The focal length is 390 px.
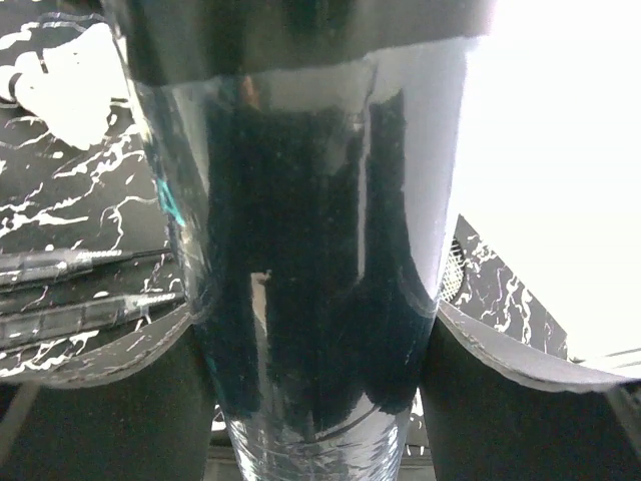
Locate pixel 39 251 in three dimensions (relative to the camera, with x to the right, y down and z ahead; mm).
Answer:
(-222, 5, 302)

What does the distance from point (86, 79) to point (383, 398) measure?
39.3 cm

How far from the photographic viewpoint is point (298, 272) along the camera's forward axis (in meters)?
0.07

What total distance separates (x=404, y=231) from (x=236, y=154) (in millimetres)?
34

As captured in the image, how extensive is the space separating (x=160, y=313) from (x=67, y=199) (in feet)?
0.41

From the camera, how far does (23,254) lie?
28.0 cm

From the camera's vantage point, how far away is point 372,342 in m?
0.09

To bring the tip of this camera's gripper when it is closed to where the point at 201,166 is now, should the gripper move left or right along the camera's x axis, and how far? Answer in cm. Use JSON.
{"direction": "left", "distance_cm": 1.8}

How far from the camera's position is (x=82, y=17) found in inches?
16.46

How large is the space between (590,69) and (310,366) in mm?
575

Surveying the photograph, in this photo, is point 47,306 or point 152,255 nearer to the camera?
point 47,306

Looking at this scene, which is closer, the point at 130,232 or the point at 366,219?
the point at 366,219

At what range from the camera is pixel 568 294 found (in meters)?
0.68

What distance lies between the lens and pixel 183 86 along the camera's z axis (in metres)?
0.06

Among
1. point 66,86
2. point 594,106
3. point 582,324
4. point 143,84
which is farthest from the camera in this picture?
point 582,324

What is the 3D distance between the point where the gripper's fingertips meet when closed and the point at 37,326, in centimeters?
22.8

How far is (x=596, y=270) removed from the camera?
0.63 meters

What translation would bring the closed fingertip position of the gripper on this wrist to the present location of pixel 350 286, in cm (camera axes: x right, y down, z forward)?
(0.7, -1.1, -7.3)

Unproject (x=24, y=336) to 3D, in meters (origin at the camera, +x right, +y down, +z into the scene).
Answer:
(-0.201, 0.061, 0.260)

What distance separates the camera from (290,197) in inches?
2.56

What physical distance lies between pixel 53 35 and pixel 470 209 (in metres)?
0.62

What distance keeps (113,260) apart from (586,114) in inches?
22.94

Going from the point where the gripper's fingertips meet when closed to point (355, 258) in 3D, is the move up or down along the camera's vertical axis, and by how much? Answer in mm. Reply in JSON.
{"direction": "up", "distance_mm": 17}

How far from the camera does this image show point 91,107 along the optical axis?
0.36m

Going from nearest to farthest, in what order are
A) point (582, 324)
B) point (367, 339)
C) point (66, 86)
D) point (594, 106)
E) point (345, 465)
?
point (367, 339), point (345, 465), point (66, 86), point (594, 106), point (582, 324)

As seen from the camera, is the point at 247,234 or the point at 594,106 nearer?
the point at 247,234

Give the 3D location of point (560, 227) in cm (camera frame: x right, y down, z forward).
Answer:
(37.4, -2.7, 61.7)
